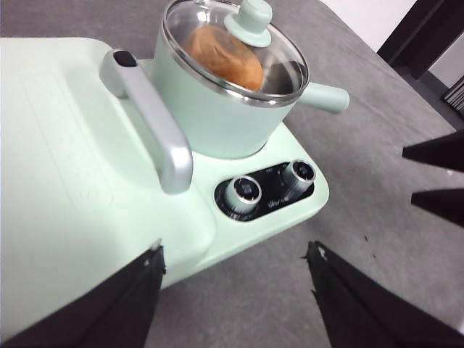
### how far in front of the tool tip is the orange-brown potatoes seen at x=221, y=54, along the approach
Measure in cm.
25 cm

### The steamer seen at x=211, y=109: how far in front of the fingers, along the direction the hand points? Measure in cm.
19 cm

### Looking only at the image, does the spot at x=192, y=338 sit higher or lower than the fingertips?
Lower

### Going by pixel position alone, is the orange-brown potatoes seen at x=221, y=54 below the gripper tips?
No

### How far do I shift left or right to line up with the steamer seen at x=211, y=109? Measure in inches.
Left by 1 in

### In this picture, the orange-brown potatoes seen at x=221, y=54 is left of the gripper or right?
Left

